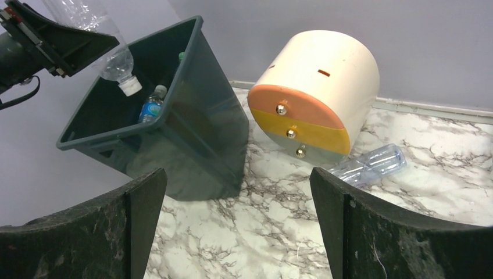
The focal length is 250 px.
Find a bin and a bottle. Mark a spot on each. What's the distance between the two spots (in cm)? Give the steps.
Bin: pixel (192, 142), depth ≈ 47.4 cm
Bottle: pixel (382, 162), depth ≈ 53.9 cm
Difference in the image plane ≈ 39.6 cm
Depth difference = 53.9 − 47.4 = 6.5 cm
Total distance = √(difference in the image plane² + depth difference²) = √(39.6² + 6.5²) = 40.1 cm
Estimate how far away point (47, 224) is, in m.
0.070
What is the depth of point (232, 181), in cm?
61.4
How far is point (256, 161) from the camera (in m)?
0.700
